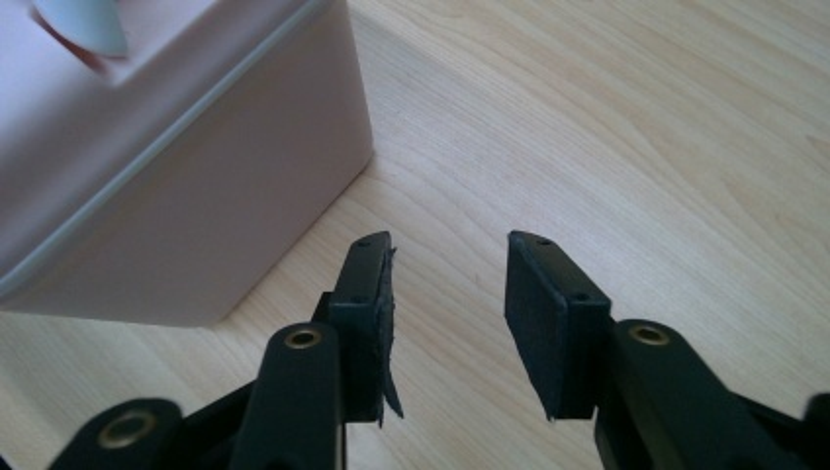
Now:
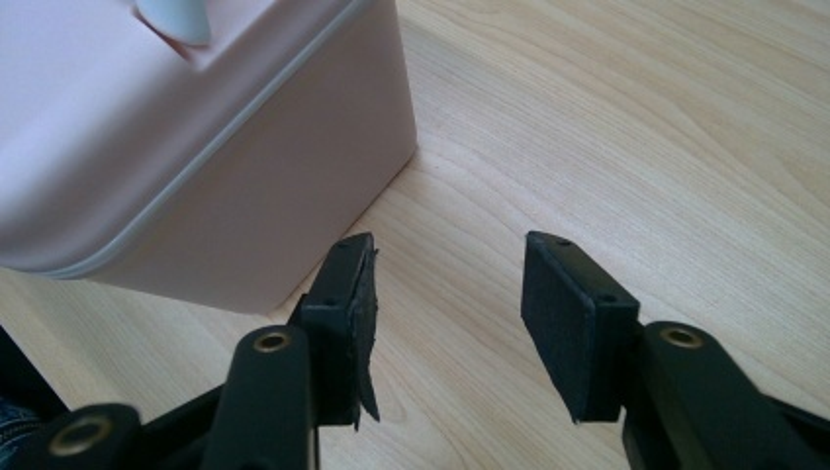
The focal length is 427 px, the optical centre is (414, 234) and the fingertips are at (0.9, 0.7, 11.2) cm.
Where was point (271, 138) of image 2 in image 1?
[206, 152]
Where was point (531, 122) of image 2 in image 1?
[490, 132]
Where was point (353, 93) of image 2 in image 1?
[300, 103]
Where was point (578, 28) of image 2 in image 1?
[539, 38]
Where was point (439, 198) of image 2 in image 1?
[395, 208]
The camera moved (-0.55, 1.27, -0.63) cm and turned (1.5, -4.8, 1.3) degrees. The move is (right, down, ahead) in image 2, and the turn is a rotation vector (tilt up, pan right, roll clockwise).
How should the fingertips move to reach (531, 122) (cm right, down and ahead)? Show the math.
Match in image 1: (490, 132)
Lens distortion: small
With the camera's turn undone = (490, 132) rotated by (-1.5, 4.8, -1.3) degrees = (525, 140)
Parallax in y = 140 - 122 = 18 px
Pixels from centre = 140 - 234 = -94 px
Depth = (focal length × move down - pixels from centre × move ahead) / parallax = (427 × 1.27 - (-94) × (-0.63)) / 18 = (542.29 - 59.22) / 18 = 483.07 / 18 = 26.8 cm
Right of the camera = (x - centre x) × depth / focal length = (531 - 414) × 26.8 / 427 = 7.3 cm
Down from the camera = (y - centre y) × depth / focal length = (122 - 234) × 26.8 / 427 = -7.0 cm
Offset = (right, down, depth) - fingertips = (7.3, -7.0, 26.8) - (0.9, 0.7, 11.2) = (6.4, -7.7, 15.6) cm
Is that point where the fingertips would close? no
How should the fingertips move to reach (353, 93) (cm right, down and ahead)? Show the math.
Match in image 1: (300, 103)
Lens distortion: small
With the camera's turn undone = (300, 103) rotated by (-1.5, 4.8, -1.3) degrees = (336, 120)
Parallax in y = 120 - 93 = 27 px
Pixels from centre = 120 - 234 = -114 px
Depth = (focal length × move down - pixels from centre × move ahead) / parallax = (427 × 1.27 - (-114) × (-0.63)) / 27 = (542.29 - 71.82) / 27 = 470.47 / 27 = 17.4 cm
Right of the camera = (x - centre x) × depth / focal length = (353 - 414) × 17.4 / 427 = -2.5 cm
Down from the camera = (y - centre y) × depth / focal length = (93 - 234) × 17.4 / 427 = -5.7 cm
Offset = (right, down, depth) - fingertips = (-2.5, -5.7, 17.4) - (0.9, 0.7, 11.2) = (-3.4, -6.4, 6.2) cm
Is that point where the fingertips would close? no
